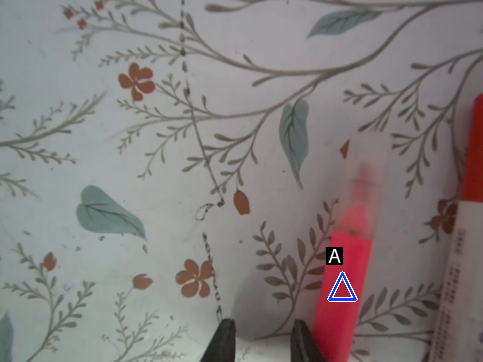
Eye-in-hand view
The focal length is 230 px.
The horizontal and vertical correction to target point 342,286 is 0.03m right and 0.02m up.
